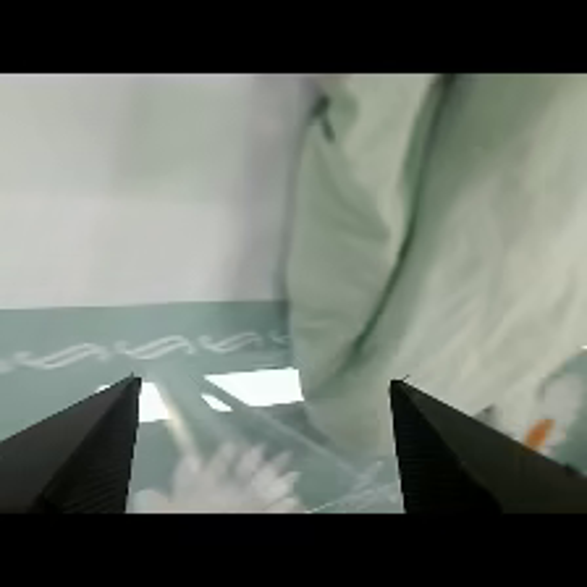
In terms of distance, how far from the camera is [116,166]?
20.2 centimetres

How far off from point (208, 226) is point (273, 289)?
0.048 m

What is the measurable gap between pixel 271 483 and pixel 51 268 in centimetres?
17.1

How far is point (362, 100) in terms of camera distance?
0.806 feet

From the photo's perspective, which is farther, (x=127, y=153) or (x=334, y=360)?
(x=334, y=360)

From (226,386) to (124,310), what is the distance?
0.217 ft

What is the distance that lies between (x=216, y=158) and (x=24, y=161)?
66 millimetres

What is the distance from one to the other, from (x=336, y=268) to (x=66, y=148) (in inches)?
5.19

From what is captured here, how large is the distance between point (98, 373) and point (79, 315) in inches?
1.00

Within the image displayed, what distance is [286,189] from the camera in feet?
0.819

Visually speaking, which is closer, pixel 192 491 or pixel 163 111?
pixel 163 111

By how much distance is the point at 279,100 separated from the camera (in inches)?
9.04

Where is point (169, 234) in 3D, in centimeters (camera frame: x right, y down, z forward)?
(-3.7, -2.5, 22.6)

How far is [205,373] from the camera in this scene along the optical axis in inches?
10.41

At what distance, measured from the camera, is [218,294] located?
0.251 m

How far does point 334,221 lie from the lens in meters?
0.268

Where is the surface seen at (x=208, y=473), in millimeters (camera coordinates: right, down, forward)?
(-30, 78, 289)

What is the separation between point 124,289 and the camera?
0.225 m

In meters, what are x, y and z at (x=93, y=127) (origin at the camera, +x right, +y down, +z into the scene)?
(-0.055, -0.054, 0.192)

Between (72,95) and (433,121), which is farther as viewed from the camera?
(433,121)

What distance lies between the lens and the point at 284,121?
0.772 ft
